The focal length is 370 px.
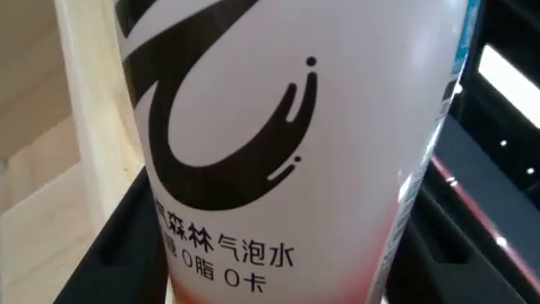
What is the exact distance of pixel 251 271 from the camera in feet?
0.230

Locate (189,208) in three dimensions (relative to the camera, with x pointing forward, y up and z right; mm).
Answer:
(67, -10, -15)

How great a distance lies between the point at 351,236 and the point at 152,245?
45 millimetres

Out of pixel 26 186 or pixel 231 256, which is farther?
pixel 26 186

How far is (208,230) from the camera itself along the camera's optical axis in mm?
68

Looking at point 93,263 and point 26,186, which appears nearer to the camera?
point 93,263

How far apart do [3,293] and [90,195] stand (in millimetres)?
147

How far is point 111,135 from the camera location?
0.470 metres

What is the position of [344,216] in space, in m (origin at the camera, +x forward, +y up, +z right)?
(0.065, -0.011, 0.013)

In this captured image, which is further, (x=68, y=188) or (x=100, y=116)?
(x=100, y=116)

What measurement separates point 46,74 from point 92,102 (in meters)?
0.778

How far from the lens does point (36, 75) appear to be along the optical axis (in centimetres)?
107.7

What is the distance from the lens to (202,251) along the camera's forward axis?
7.1 centimetres

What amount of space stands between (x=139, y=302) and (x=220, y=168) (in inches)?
1.27

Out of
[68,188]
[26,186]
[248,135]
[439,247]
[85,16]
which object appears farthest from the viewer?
[26,186]

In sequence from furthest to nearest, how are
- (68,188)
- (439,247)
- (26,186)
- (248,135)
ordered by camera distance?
(26,186) → (68,188) → (439,247) → (248,135)

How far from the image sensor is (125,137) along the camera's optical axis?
49.7 centimetres

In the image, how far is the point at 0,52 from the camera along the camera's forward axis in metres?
0.989

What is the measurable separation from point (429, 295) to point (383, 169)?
3.2cm

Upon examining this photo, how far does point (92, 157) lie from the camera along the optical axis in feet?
1.326

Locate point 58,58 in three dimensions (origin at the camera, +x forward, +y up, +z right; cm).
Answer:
(104.6, 27.3, -62.0)

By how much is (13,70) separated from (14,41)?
0.097 meters

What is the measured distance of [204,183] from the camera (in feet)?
0.209
